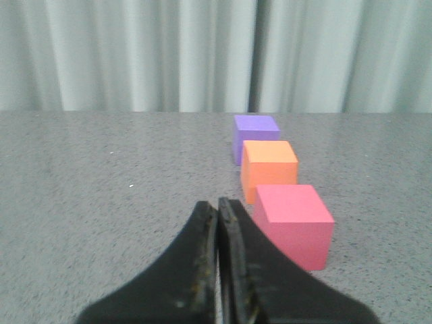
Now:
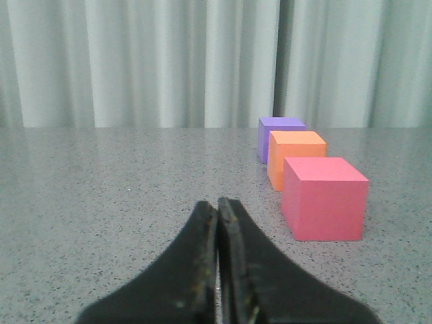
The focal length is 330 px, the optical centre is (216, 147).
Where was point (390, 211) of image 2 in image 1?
[353, 230]
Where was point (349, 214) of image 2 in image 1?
[315, 250]
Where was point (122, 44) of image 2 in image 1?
[88, 20]
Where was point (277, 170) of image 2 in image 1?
[250, 186]
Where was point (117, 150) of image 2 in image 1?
[88, 146]
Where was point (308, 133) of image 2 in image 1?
[281, 143]
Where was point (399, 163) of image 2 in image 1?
[367, 164]
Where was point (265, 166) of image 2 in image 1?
[239, 170]
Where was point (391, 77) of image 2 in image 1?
[369, 62]
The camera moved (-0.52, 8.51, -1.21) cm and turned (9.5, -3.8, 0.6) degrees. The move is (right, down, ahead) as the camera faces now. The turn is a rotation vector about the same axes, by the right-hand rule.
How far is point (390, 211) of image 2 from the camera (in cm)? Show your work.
In image 1: (353, 230)
Lens distortion: small
Corrected for the turn = (353, 230) rotated by (-9.5, 3.8, -0.6) degrees = (390, 293)
Parallax in y = 293 − 211 = 82 px
Pixels from centre = 293 − 147 = 146 px
Depth = (focal length × move down − pixels from centre × move ahead) / parallax = (330 × 8.51 − 146 × (-1.21)) / 82 = (2808.3 − (-176.66)) / 82 = 2984.96 / 82 = 36.4 cm
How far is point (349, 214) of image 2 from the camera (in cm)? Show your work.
In image 1: (315, 250)
Lens distortion: small
Corrected for the turn = (315, 250) rotated by (-9.5, 3.8, -0.6) degrees = (349, 316)
Parallax in y = 316 − 214 = 102 px
Pixels from centre = 316 − 147 = 169 px
Depth = (focal length × move down − pixels from centre × move ahead) / parallax = (330 × 8.51 − 169 × (-1.21)) / 102 = (2808.3 − (-204.49)) / 102 = 3012.79 / 102 = 29.5 cm
